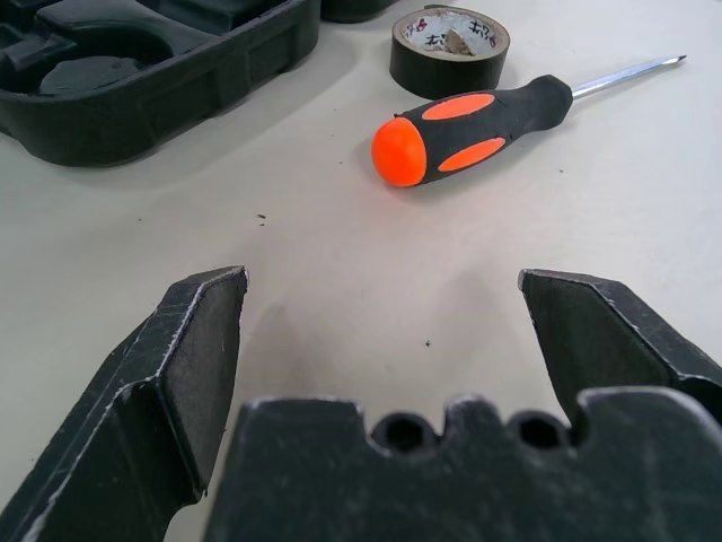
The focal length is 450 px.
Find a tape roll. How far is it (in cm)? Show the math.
Location: (432, 61)
Edges: (391, 49), (505, 57)
Size in the image = √((505 − 391)² + (57 − 49)²) = 114 px
Real size ≈ 4.8 cm
Depth = focal length × real size / size in the image = 450 × 4.8 / 114 = 18.9 cm
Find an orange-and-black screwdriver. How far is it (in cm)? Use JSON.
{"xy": [445, 136], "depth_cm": 14.3}
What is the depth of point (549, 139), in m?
0.176
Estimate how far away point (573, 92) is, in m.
0.191
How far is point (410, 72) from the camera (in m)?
0.190
